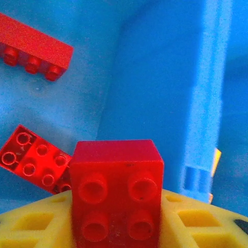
(1) depth of the long red brick at <22, 43>
I need it in inches. No need to be exact.
Solution: 5 inches
(2) how far apart the spot at <4, 80> and the spot at <88, 191>
I need it in inches. No need to be exact.
Solution: 5 inches
(3) Tell me the distance from the camera to the spot at <4, 80>. I need it in inches. No need to be exact.
Solution: 6 inches
(4) Of the spot at <177, 143> and the spot at <88, 191>, which one is farther from the camera?
Solution: the spot at <177, 143>
